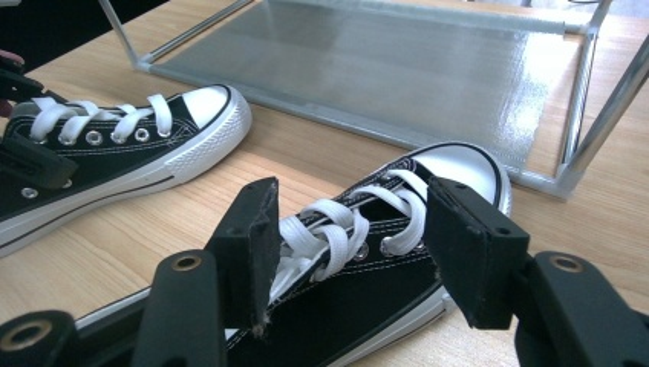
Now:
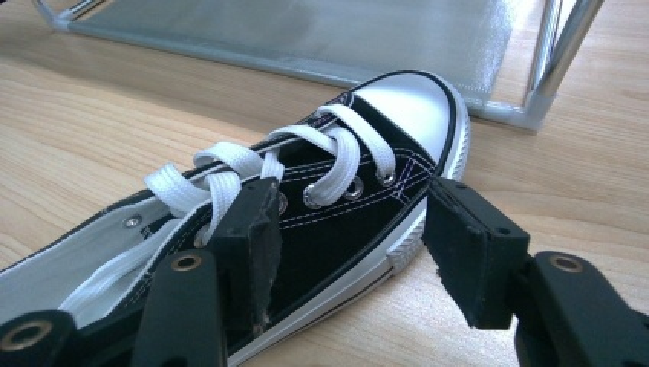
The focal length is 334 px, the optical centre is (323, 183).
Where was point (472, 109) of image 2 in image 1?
[509, 175]
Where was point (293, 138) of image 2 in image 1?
[372, 197]
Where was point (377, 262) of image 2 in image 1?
[434, 304]
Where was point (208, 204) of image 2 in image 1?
[326, 251]
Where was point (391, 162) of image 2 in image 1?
hidden
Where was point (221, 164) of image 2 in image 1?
[325, 217]
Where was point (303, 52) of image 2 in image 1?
[358, 110]
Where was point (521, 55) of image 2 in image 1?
[551, 129]
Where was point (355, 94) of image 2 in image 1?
[415, 159]
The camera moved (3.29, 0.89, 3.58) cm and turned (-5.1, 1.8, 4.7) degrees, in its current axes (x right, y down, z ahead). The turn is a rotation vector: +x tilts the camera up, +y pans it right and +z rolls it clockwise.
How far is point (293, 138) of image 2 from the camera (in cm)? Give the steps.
Match in image 1: (372, 197)
Lens distortion: small
With the camera's turn undone = (372, 197) rotated by (5.1, -1.8, -4.7) degrees = (361, 164)
Disparity in x = 361 - 293 = 68 px
Pixels from centre = 361 - 323 = 38 px
Depth = (focal length × move right - pixels from centre × move ahead) / disparity = (334 × 3.29 - 38 × 3.58) / 68 = (1098.86 - 136.04) / 68 = 962.82 / 68 = 14.2 cm
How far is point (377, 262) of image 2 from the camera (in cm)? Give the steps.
Match in image 1: (434, 304)
Lens distortion: small
With the camera's turn undone = (434, 304) rotated by (5.1, -1.8, -4.7) degrees = (428, 262)
Disparity in x = 428 - 377 = 51 px
Pixels from centre = 428 - 323 = 105 px
Depth = (focal length × move right - pixels from centre × move ahead) / disparity = (334 × 3.29 - 105 × 3.58) / 51 = (1098.86 - 375.9) / 51 = 722.96 / 51 = 14.2 cm
